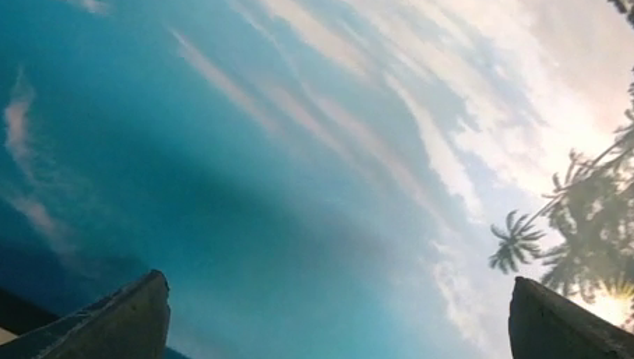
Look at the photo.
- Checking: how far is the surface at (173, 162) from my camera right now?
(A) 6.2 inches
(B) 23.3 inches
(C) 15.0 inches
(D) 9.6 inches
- A
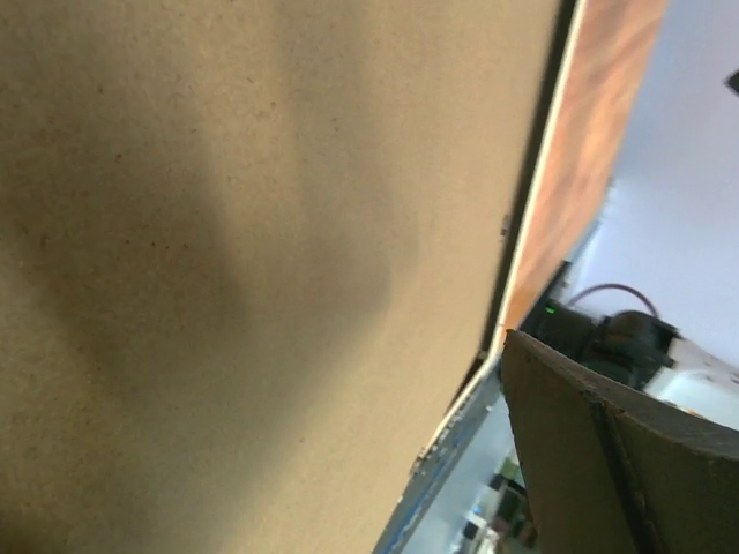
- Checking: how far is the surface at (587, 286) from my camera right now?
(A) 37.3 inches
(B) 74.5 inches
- A
